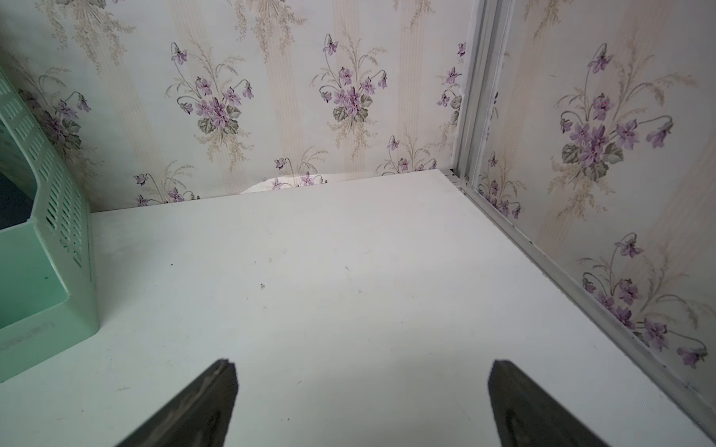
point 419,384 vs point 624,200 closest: point 419,384
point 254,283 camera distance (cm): 28.8
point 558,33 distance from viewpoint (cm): 32.6
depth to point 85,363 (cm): 22.1
